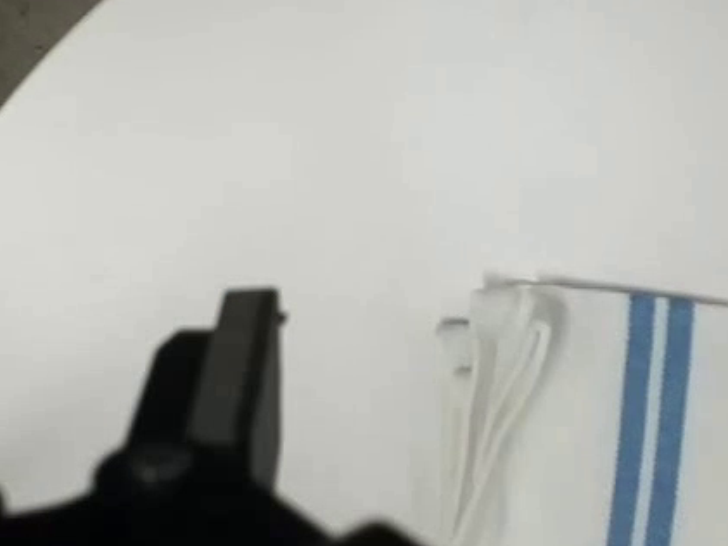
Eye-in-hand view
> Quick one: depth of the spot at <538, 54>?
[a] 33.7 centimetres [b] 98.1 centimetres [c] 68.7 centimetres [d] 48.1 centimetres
d
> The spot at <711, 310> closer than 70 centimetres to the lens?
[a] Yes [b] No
a
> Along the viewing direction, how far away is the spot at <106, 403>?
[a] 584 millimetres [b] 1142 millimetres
a
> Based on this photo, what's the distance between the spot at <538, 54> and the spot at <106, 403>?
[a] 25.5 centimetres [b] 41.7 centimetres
a
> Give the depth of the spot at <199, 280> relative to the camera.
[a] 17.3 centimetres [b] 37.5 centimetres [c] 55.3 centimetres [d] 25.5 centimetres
c
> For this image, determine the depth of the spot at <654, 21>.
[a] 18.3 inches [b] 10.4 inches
a
